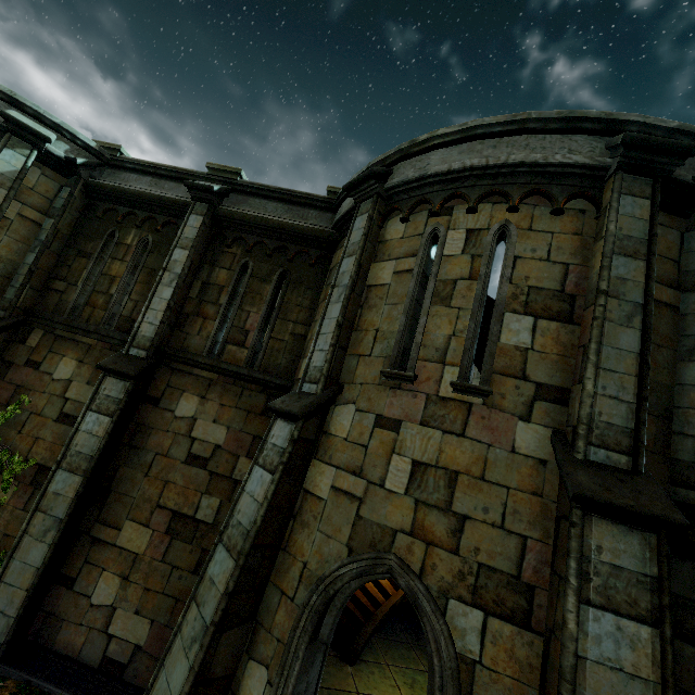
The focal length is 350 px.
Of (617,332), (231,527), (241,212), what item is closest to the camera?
(617,332)

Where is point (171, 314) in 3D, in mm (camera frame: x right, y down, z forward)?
(-3951, -742, 7781)

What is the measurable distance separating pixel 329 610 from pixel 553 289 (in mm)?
5116

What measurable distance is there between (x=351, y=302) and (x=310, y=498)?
125 inches

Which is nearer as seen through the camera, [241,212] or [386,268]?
[386,268]

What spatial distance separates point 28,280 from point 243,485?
7.47 metres

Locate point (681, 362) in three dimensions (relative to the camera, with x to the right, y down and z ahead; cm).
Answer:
(417, 18, 434)

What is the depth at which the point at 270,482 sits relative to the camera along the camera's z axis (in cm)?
494

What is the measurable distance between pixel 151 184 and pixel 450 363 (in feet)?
29.3

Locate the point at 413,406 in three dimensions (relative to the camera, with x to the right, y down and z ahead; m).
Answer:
(0.91, 0.82, 4.79)

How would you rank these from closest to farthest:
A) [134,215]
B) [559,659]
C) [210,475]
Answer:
1. [559,659]
2. [210,475]
3. [134,215]

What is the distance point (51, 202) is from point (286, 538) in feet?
31.9

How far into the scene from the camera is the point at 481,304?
4.87m

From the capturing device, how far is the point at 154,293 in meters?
7.81

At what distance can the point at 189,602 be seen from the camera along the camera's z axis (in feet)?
16.3

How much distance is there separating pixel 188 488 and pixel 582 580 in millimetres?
6477

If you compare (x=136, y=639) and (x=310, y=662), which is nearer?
(x=310, y=662)

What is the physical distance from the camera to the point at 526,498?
13.1 ft

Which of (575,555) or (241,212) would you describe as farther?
(241,212)

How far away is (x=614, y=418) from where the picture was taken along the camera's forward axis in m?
3.88

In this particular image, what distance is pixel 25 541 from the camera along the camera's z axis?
6.21m

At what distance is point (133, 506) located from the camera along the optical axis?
679 centimetres

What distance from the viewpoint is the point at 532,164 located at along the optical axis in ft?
16.4
